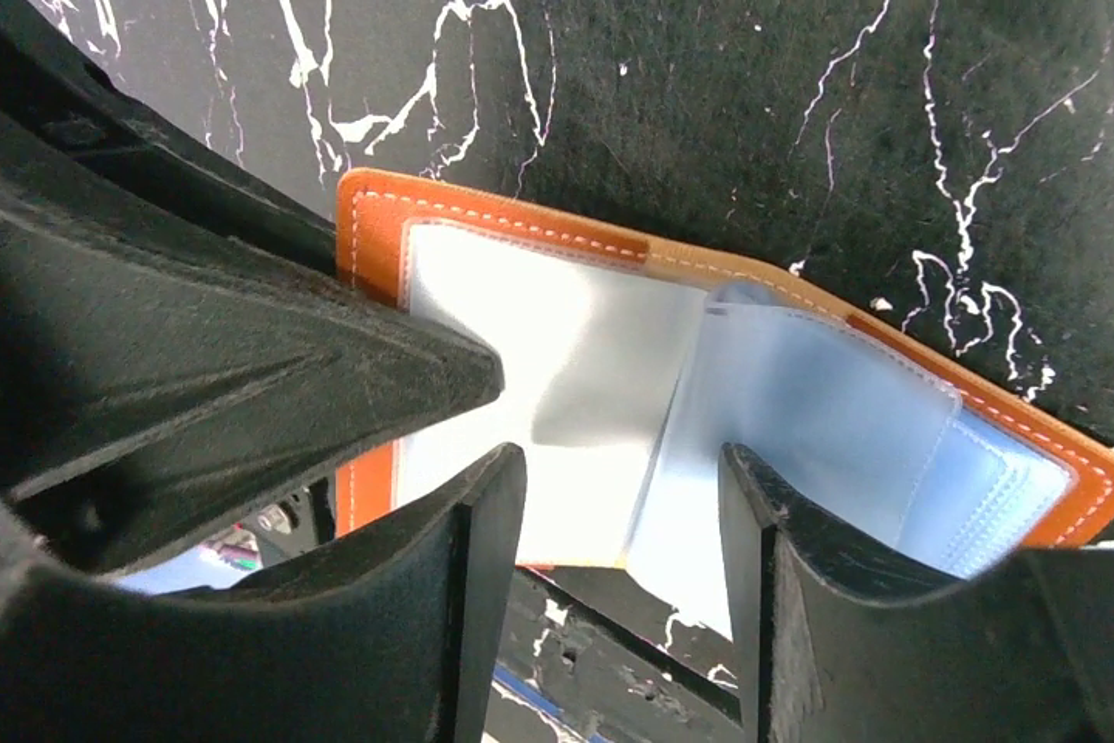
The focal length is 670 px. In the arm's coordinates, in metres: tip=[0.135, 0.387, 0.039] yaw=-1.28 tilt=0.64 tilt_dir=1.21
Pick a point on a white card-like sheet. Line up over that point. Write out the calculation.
White card-like sheet: at (570, 373)
Where the gripper would land: (633, 442)
Gap right in the picture: about -0.011 m
Gap up in the picture: about 0.018 m
Picture right, in the arm's axes = (cos(yaw), sin(yaw)) = (cos(-1.28), sin(-1.28)) = (0.287, -0.958)
Picture up, in the arm's axes = (-sin(yaw), cos(yaw)) = (0.958, 0.287)
Move = gap right * picture right + gap up * picture up = -0.011 * (0.287, -0.958) + 0.018 * (0.958, 0.287) = (0.014, 0.016) m
Target = tip + move = (0.135, 0.387) + (0.014, 0.016) = (0.149, 0.403) m
Distance to move = sqrt(0.014^2 + 0.016^2) = 0.021 m
Lined up to begin with (within 0.02 m)? 0.021 >= 0.02, so no
